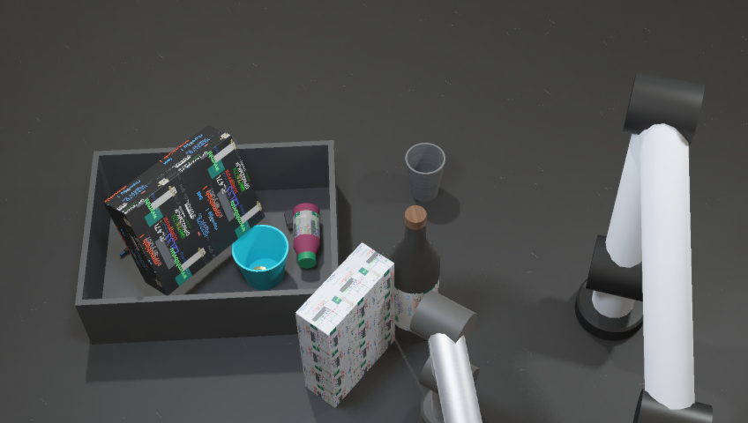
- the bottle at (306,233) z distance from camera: 1.91 m
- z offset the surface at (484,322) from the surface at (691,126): 0.30 m
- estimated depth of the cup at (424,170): 2.01 m
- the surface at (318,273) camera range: 1.92 m
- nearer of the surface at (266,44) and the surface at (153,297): the surface at (153,297)
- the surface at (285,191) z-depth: 2.02 m
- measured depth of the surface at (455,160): 2.06 m
